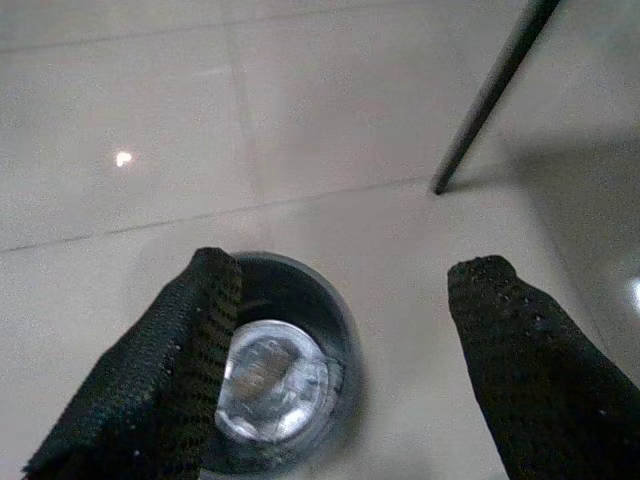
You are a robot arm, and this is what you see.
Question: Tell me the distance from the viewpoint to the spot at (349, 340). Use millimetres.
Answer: 446 millimetres

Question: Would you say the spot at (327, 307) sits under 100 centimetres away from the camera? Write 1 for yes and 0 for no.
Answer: 1

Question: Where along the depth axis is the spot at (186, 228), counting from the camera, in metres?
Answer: 0.770 metres

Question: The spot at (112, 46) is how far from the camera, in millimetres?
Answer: 934 millimetres

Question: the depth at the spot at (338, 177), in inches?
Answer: 32.2 inches

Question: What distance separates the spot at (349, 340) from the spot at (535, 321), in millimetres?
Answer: 390 millimetres

